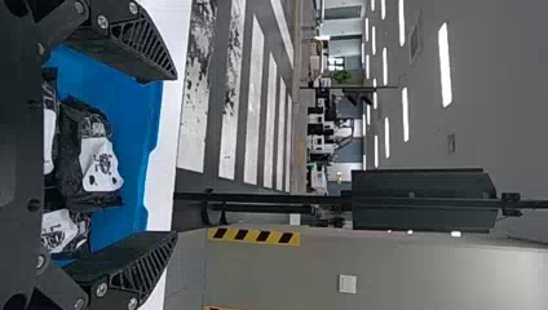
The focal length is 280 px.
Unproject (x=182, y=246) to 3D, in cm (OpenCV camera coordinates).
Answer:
(-68.5, 66.4, 200.8)

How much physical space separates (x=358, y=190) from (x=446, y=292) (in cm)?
116.9

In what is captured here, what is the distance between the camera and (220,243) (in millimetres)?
2372

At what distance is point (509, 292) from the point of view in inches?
75.24

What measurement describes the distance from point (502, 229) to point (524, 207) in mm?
1850

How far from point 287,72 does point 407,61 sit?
8.785 ft

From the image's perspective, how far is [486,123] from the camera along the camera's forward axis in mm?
3159

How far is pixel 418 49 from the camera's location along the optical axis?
5.481 m

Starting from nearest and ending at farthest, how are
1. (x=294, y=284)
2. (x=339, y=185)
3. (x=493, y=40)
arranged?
(x=294, y=284) → (x=493, y=40) → (x=339, y=185)

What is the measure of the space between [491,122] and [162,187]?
363.3 cm

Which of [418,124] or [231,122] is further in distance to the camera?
[418,124]

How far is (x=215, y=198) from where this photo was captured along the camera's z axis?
1.648 m

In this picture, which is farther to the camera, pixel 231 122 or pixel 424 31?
pixel 424 31

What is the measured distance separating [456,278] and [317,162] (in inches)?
315.16

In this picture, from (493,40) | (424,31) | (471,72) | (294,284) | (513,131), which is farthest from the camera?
(424,31)

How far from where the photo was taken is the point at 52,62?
1.073 ft

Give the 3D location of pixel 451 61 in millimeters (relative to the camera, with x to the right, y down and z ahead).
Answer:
(2509, -1340, 4032)

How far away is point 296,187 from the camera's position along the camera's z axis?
7179 millimetres

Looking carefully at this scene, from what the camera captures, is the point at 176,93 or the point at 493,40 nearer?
the point at 176,93

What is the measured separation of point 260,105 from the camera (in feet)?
13.338

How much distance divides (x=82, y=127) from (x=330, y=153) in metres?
10.053

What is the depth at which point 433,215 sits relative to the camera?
1.481 meters

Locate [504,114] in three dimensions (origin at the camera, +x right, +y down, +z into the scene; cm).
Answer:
(231.3, -40.4, 284.4)
